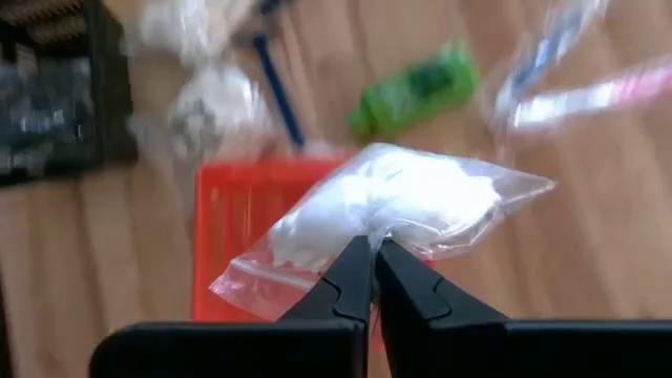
Q1. Need the green bottle's length.
A1. About 3.7 in

Q2. What's the actual width across the green bottle?
A2. About 1.4 in

Q3. Tell me the distance between the camera and the orange basket.
A3. About 9.3 in

